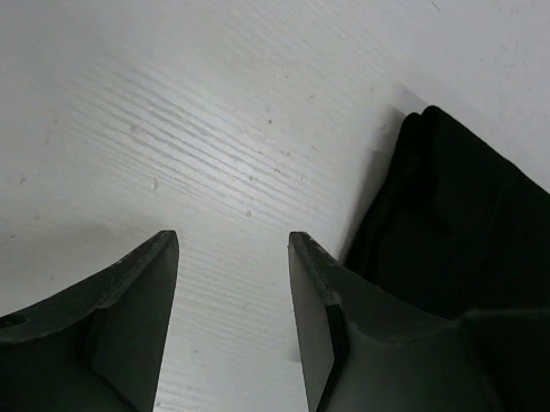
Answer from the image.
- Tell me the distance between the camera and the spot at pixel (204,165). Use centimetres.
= 19.5
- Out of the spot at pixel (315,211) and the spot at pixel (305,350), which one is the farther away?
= spot at pixel (315,211)
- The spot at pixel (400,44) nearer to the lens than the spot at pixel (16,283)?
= no
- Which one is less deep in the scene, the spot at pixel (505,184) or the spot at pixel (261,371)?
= spot at pixel (261,371)
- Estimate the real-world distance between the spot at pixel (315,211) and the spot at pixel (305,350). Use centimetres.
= 12.1
